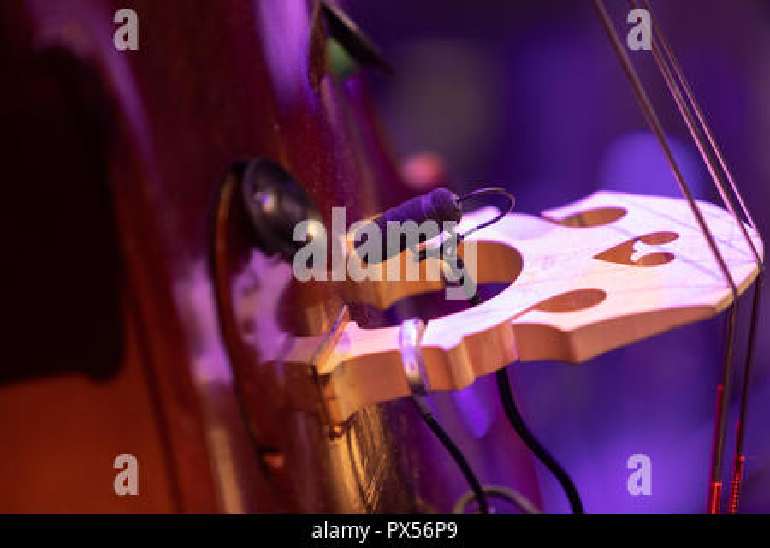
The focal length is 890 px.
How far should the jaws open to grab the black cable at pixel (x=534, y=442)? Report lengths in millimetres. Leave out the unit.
5

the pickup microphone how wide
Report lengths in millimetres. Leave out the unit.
16

